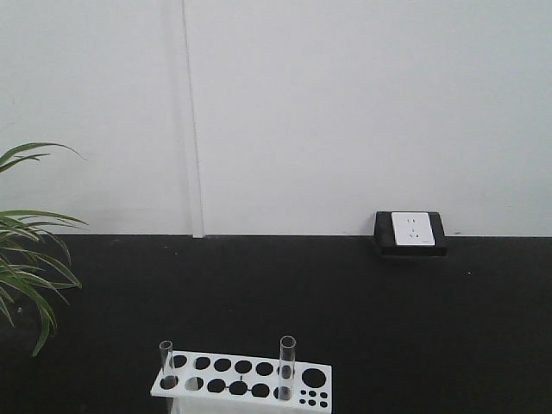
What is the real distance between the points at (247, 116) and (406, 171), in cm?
38.5
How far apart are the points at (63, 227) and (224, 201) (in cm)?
42.2
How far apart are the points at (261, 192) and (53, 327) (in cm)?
50.9
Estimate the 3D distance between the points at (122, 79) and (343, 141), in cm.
49.6
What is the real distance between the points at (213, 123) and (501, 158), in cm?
65.6
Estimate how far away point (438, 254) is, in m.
0.965
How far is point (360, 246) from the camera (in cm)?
100.2
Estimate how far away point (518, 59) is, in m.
0.869
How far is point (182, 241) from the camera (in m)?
1.037
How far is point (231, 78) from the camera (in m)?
0.898
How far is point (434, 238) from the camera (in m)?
0.975
